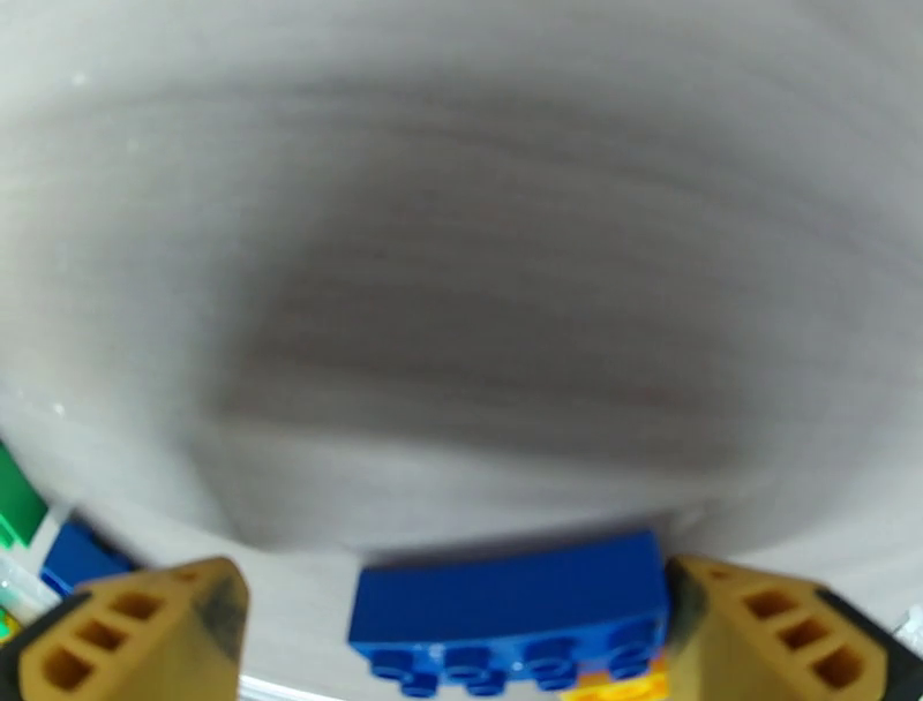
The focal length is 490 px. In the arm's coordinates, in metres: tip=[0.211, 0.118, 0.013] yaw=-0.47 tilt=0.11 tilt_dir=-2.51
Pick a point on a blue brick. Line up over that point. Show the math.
Blue brick: at (508, 593)
Going straight down, the gripper lands at: (468, 593)
Gap right in the image ≈ 0.008 m
Gap up in the image ≈ 0.009 m
Image right, in the arm's axes = (cos(yaw), sin(yaw)) = (cos(-0.47), sin(-0.47)) = (0.892, -0.453)
Image up, in the arm's axes = (-sin(yaw), cos(yaw)) = (0.453, 0.892)
Move = gap right × image right + gap up × image up = 0.008 × (0.892, -0.453) + 0.009 × (0.453, 0.892) = (0.011, 0.004) m
Goal = tip + move = (0.211, 0.118) + (0.011, 0.004) = (0.222, 0.122) m
Length of the move = √(0.011² + 0.004²) = 0.012 m
Lined up before the move (within 0.02 m)? 0.012 < 0.02, so yes
